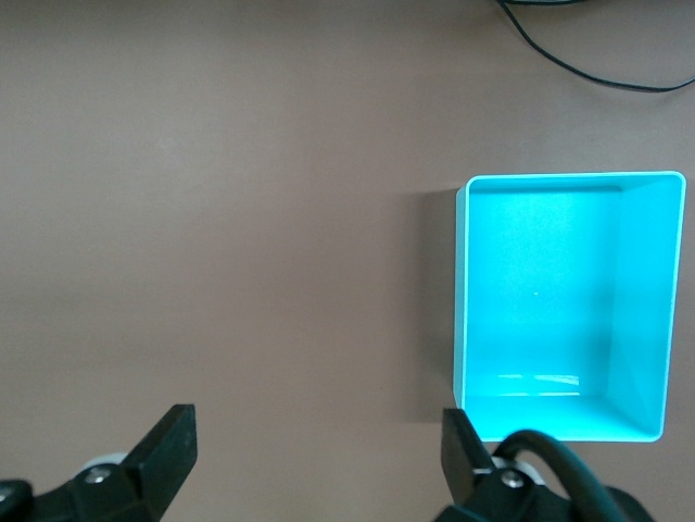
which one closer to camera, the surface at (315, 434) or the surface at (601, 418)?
the surface at (601, 418)
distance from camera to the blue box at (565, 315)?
58 cm
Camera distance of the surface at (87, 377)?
63 cm
